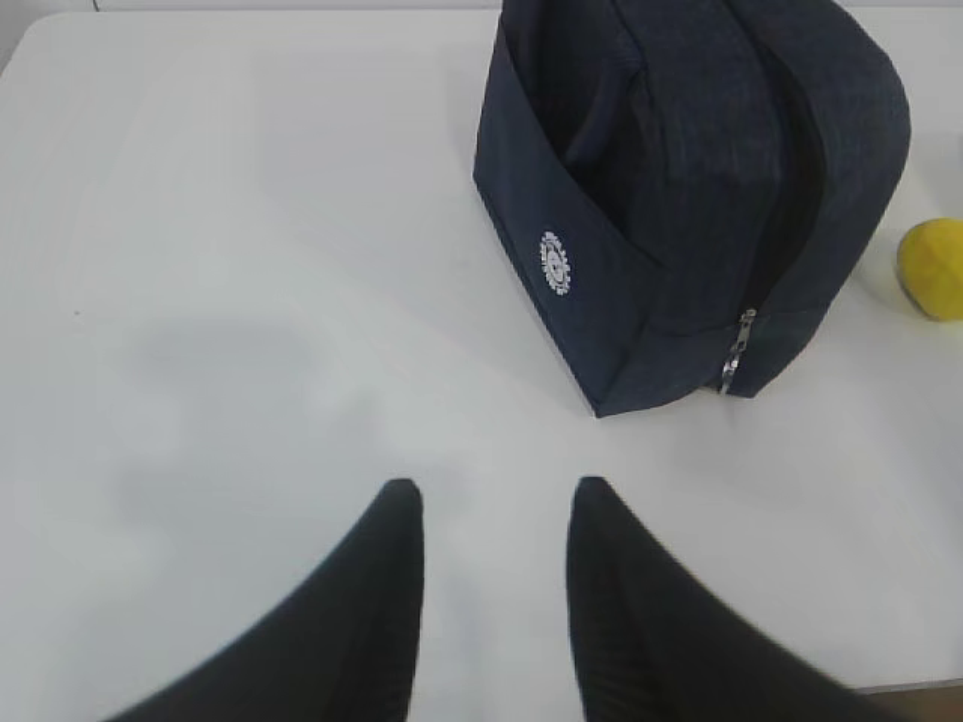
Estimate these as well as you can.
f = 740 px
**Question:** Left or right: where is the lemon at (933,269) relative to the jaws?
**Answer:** right

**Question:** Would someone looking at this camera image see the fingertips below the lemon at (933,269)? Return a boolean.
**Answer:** true

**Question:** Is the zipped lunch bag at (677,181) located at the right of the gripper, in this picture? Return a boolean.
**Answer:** true

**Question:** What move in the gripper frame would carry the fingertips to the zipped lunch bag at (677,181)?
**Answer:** right: 6.4 centimeters / up: 3.4 centimeters / forward: 16.1 centimeters

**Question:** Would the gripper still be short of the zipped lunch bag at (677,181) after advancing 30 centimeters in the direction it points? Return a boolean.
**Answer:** false

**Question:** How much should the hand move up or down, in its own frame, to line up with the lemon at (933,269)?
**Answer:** down: 3.4 centimeters

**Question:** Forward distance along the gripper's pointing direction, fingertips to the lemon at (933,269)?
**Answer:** 29.6 centimeters

